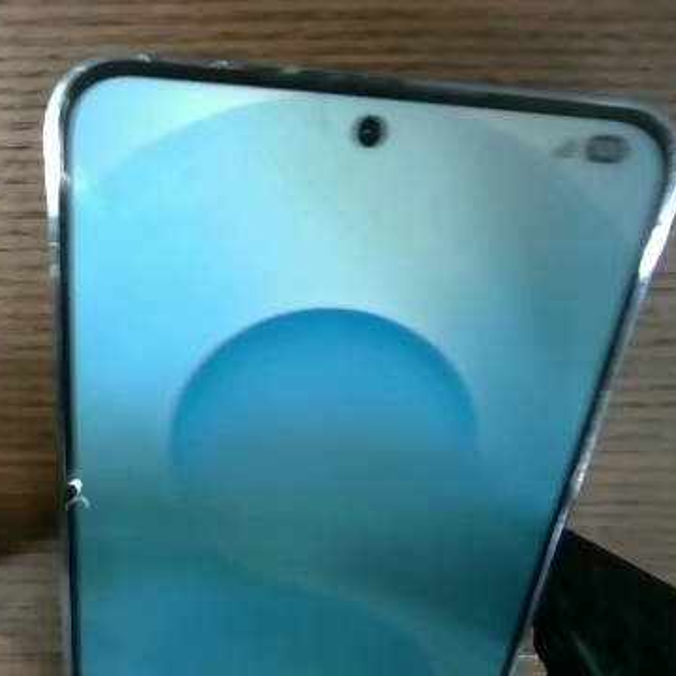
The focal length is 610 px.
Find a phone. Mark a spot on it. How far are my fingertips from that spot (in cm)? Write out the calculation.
Where the fingertips would meet: pixel (242, 555), depth ≈ 9.5 cm
Phone: pixel (357, 245), depth ≈ 7.0 cm
Ahead = object depth - fingertip depth = 7.0 - 9.5 = -2.5 cm
Right of the fingertips ≈ 1.3 cm
Down from the fingertips ≈ -4.5 cm
Total distance = sqrt(ahead^2 + right^2 + down^2) = sqrt((-2.5)^2 + 1.3^2 + (-4.5)^2) = 5.3 cm
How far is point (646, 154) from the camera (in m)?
0.067
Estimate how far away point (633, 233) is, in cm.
7.0
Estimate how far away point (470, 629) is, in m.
0.091
